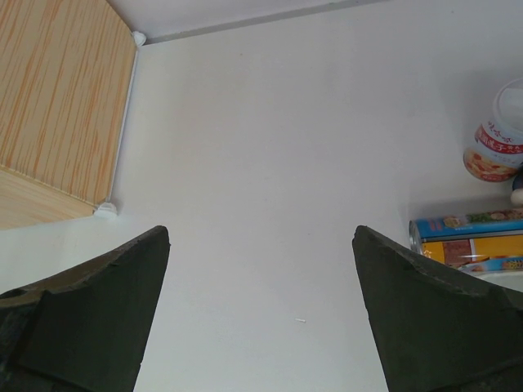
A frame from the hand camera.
Give me the depth of the tall can at column 493, row 157.
Roughly 35.1 centimeters.
Relative to where the hand is now, is the tall can at column 493, row 157 left or right?
Right.
